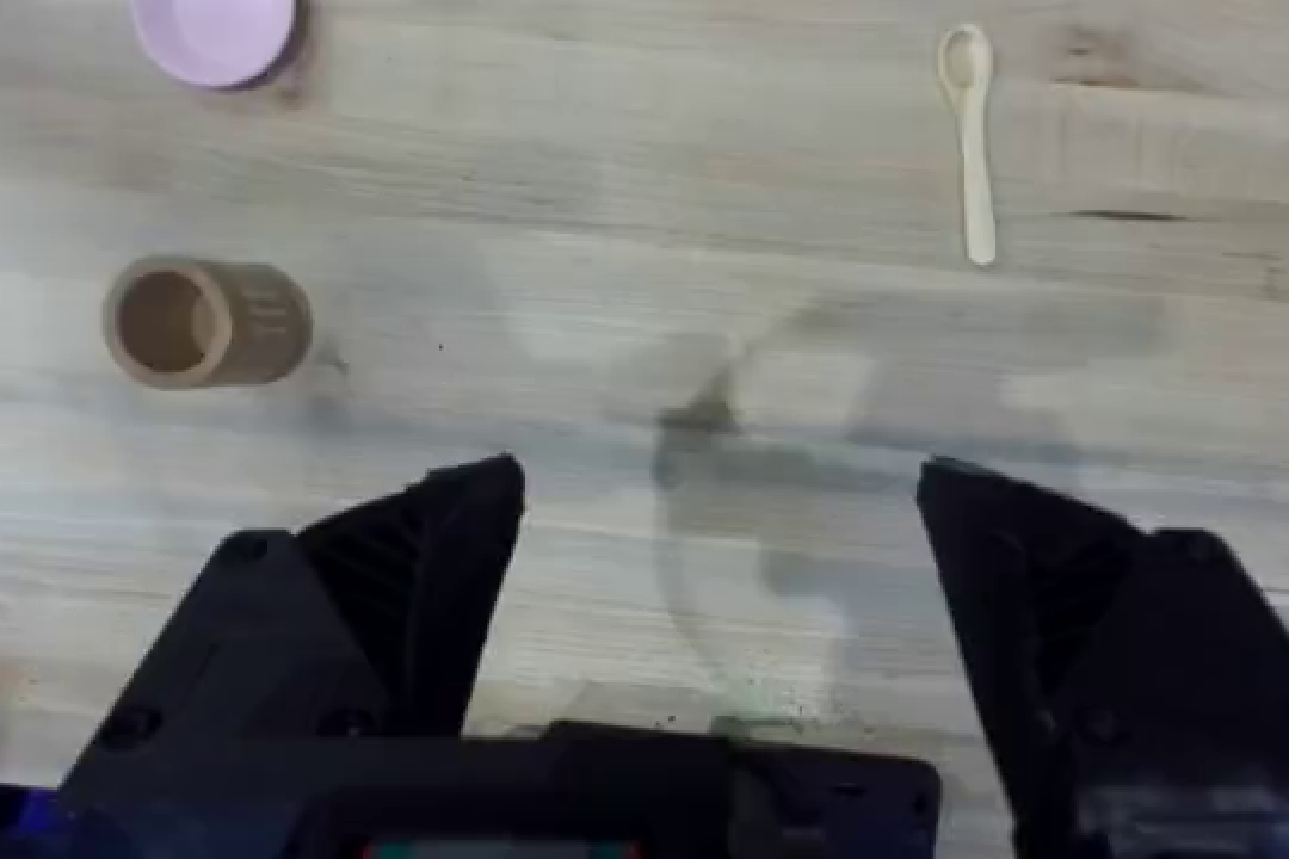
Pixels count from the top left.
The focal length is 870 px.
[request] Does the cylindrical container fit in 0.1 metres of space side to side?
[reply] Yes
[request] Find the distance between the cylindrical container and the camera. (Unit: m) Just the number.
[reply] 0.414
